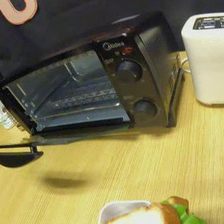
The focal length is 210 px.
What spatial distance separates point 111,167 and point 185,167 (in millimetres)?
125

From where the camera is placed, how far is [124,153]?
0.352 m

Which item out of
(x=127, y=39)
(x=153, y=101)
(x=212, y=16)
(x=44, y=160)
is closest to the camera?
(x=127, y=39)

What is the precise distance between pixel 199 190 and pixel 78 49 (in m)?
0.278

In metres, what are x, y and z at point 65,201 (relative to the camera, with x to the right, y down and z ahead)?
(-0.087, 0.167, 0.327)

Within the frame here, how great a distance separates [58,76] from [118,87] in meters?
0.294

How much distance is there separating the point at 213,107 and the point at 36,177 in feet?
1.261

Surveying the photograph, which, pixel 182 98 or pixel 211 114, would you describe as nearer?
pixel 211 114

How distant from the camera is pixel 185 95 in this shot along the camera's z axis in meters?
0.399

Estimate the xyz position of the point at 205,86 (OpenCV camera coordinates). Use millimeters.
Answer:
(152, -55, 332)

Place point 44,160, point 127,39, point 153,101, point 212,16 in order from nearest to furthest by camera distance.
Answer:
point 127,39 → point 153,101 → point 212,16 → point 44,160

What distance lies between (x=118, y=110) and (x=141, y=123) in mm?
64

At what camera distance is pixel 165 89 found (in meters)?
0.329

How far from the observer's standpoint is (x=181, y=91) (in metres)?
0.412

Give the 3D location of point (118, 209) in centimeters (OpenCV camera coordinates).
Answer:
(0.4, 13.1, 22.7)

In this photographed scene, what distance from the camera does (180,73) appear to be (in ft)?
1.468

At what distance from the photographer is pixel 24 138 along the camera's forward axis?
22.19 inches

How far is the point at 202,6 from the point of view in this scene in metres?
0.530

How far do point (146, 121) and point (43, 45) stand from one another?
72.7 cm

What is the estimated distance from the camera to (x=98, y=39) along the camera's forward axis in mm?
275

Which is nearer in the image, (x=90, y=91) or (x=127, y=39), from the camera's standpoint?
(x=127, y=39)

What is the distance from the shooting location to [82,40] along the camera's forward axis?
0.313 m

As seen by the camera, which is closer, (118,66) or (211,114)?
(118,66)
